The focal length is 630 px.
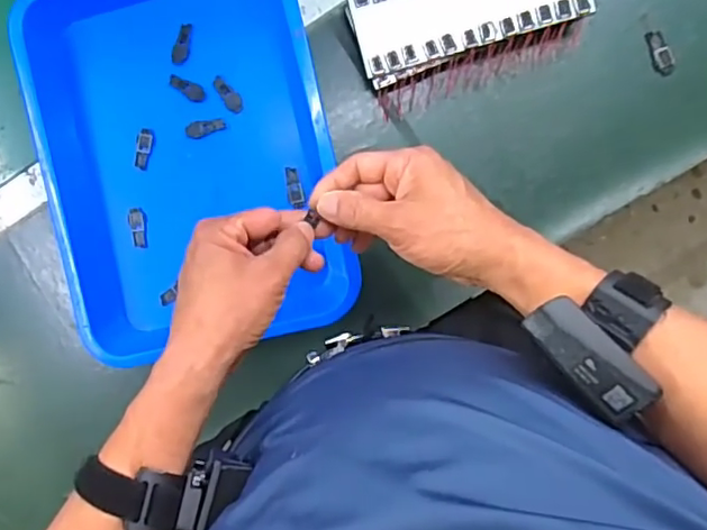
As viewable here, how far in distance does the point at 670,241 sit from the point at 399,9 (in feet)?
3.276

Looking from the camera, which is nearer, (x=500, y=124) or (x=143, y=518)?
(x=143, y=518)

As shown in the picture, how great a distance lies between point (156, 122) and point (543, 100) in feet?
1.196

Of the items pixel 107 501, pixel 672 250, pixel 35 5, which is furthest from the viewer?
pixel 672 250

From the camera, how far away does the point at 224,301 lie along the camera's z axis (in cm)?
37.7

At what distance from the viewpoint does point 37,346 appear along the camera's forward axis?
619 mm

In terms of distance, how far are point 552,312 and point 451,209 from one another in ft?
0.295

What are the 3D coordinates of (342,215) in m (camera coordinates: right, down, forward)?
(-0.010, -0.035, 0.442)

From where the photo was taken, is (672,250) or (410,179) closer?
(410,179)

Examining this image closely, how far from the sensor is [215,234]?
393 mm

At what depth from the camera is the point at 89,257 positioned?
0.580 metres

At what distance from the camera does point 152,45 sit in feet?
1.893

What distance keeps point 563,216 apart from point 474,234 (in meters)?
0.233

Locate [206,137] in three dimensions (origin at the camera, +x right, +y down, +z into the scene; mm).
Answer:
(-144, -124, 593)

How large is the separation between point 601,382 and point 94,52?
50.6 centimetres

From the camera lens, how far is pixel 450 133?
611 millimetres

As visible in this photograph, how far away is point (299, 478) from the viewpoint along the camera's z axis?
0.321m

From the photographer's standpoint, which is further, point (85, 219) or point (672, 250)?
point (672, 250)

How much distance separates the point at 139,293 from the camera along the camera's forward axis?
593 millimetres

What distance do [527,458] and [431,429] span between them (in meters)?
0.044

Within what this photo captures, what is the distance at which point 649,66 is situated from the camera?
604 millimetres

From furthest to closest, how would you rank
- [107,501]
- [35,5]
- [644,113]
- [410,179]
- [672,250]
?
[672,250] → [644,113] → [35,5] → [410,179] → [107,501]

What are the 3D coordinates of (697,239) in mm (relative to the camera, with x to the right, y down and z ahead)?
(666, -52, 1355)
